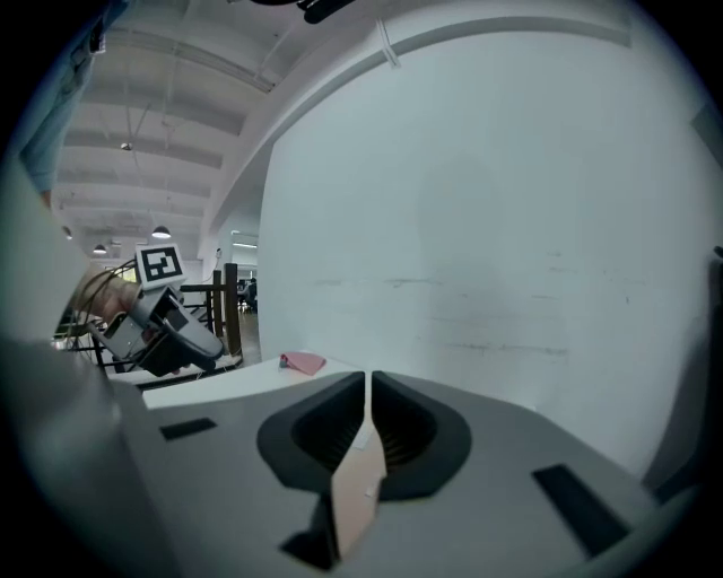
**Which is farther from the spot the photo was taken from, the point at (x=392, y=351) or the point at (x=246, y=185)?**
The point at (x=246, y=185)

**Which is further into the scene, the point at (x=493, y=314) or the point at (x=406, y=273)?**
The point at (x=406, y=273)

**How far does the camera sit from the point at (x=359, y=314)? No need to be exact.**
530 millimetres

